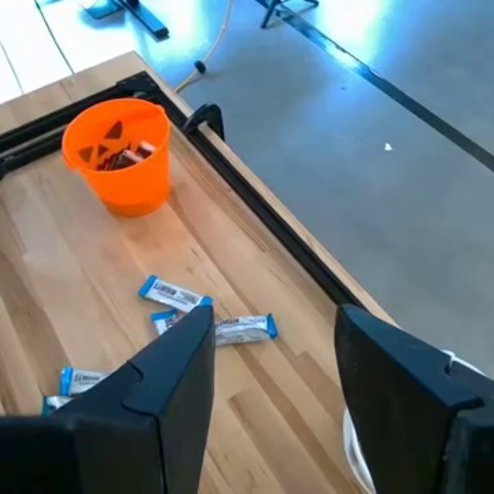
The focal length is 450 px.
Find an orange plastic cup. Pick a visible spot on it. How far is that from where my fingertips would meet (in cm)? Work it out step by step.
Where the fingertips would meet: at (282, 322), depth ≈ 10.9 cm
Orange plastic cup: at (125, 122), depth ≈ 67.4 cm
Forward = object depth - fingertip depth = 67.4 - 10.9 = 56.5 cm
Right of the fingertips ≈ -18.4 cm
Down from the fingertips ≈ -20.7 cm
Total distance = √(forward² + right² + down²) = √(56.5² + (-18.4)² + (-20.7)²) = 62.9 cm
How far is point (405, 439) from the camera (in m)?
0.071
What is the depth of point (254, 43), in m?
2.417
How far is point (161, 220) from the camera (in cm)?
66.9
